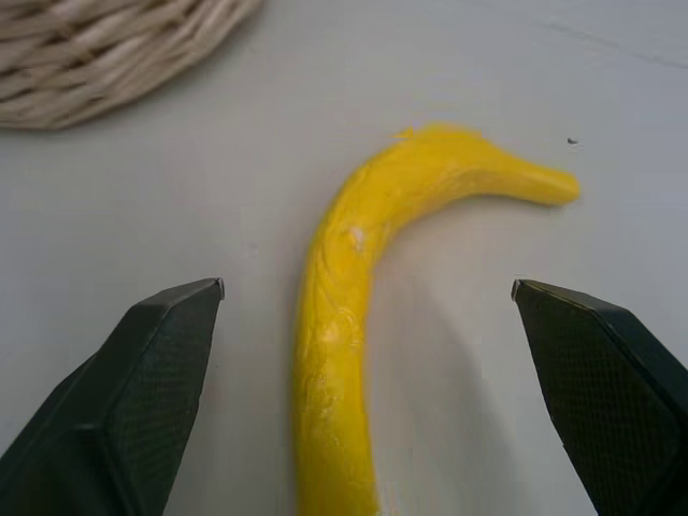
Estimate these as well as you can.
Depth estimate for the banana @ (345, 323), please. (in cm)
Roughly 10.7 cm.

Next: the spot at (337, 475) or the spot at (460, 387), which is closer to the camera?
The spot at (337, 475).

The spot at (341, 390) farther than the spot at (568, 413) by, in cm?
Roughly 2.2 cm.

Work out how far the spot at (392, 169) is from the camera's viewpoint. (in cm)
Roughly 12.6 cm.

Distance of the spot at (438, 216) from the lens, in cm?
Roughly 15.2 cm.

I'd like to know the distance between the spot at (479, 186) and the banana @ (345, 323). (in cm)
Roughly 6.8 cm.

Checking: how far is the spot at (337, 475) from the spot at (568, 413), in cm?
Roughly 4.9 cm.

